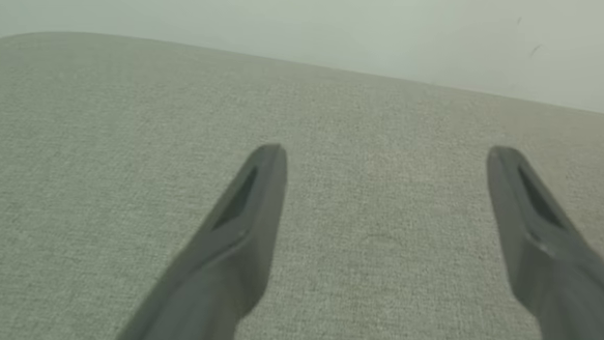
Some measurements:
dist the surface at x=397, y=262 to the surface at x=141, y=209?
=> roughly 5.4 inches
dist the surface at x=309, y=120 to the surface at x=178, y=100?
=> roughly 3.8 inches
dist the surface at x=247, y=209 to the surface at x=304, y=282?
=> roughly 6.3 inches
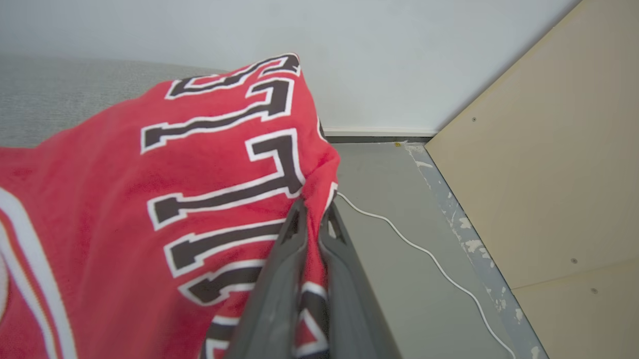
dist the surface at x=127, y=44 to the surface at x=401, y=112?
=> roughly 27.1 inches
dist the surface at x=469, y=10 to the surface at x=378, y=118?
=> roughly 13.0 inches
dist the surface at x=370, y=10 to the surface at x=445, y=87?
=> roughly 15.7 inches
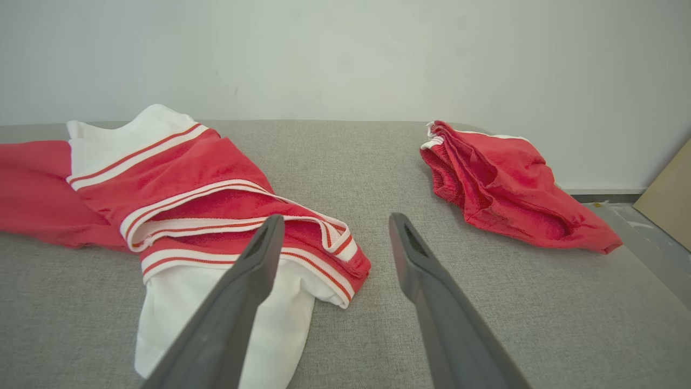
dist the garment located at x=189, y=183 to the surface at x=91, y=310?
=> roughly 4.4 inches
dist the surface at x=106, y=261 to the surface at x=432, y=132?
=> roughly 13.4 inches
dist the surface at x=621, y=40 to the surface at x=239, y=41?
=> roughly 34.5 inches
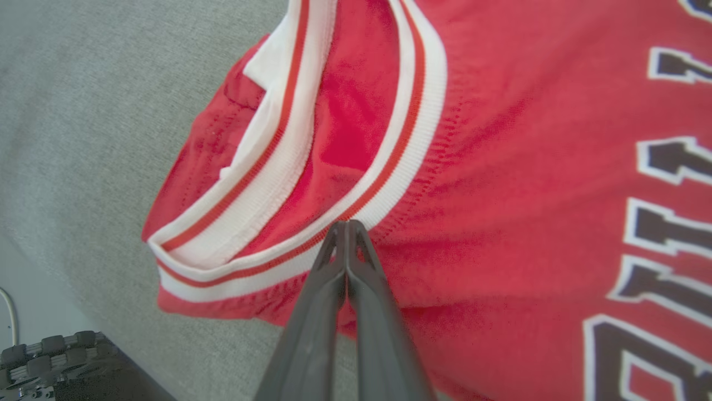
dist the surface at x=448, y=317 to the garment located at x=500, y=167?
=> roughly 2.4 inches
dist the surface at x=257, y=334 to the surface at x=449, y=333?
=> roughly 3.2 inches
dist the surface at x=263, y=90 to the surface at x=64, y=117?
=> roughly 5.7 inches
